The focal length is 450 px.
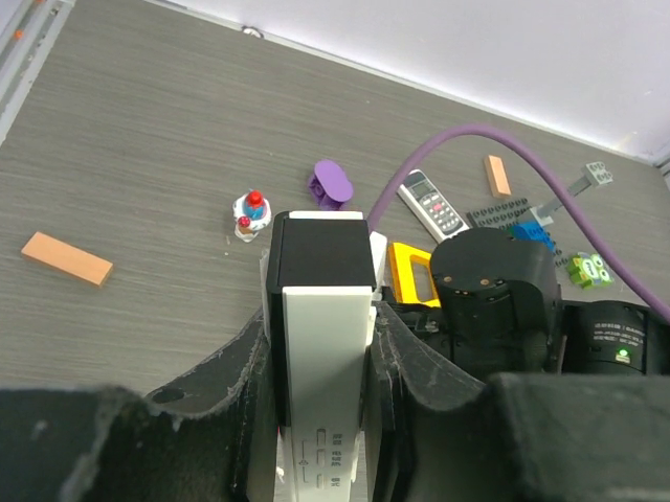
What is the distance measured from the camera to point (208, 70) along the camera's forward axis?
626 millimetres

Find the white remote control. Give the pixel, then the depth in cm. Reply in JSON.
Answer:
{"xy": [326, 323], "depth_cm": 9.6}

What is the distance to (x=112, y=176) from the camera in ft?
1.63

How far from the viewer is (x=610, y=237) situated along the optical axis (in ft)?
2.51

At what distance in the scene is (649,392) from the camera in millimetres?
35

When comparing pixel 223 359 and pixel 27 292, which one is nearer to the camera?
pixel 223 359

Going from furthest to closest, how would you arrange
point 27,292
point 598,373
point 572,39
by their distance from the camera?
point 572,39 > point 27,292 > point 598,373

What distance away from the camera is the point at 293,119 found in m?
0.64

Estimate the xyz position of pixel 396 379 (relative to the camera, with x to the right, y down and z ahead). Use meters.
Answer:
(0.011, 0.024, 0.083)

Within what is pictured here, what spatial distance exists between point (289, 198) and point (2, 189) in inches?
11.75

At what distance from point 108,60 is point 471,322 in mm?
557

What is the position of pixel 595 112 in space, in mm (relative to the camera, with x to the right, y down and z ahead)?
(499, -266, 857)

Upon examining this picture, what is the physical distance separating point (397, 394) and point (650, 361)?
251 millimetres

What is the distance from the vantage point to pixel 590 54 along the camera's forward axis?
75.4 cm

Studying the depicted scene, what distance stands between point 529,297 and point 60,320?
39.3 cm

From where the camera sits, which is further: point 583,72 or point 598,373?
point 583,72

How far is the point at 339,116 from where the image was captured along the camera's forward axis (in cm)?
67.1

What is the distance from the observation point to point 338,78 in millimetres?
715
